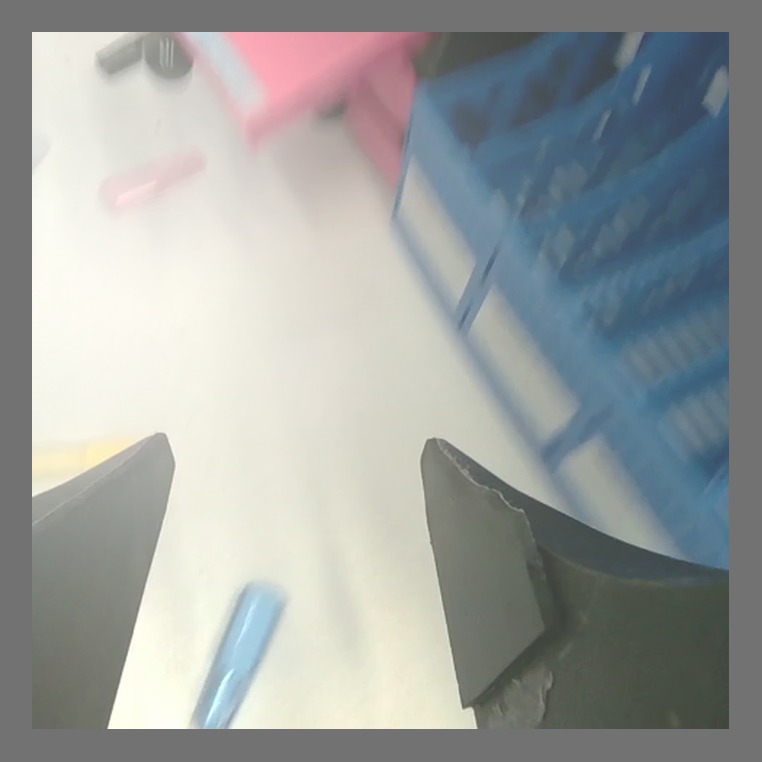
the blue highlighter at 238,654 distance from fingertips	22 centimeters
